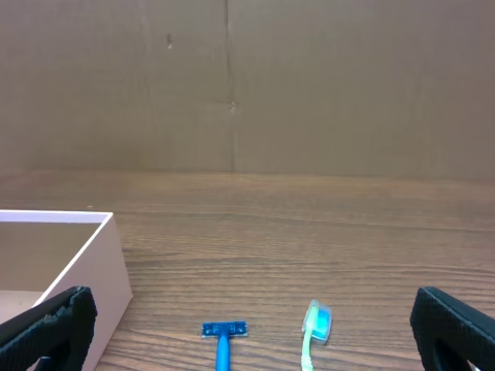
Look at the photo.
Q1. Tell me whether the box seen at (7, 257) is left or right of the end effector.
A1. Left.

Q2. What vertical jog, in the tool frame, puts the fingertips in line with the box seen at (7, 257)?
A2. 14.1 cm down.

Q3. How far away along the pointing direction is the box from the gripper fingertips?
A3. 20.8 cm.

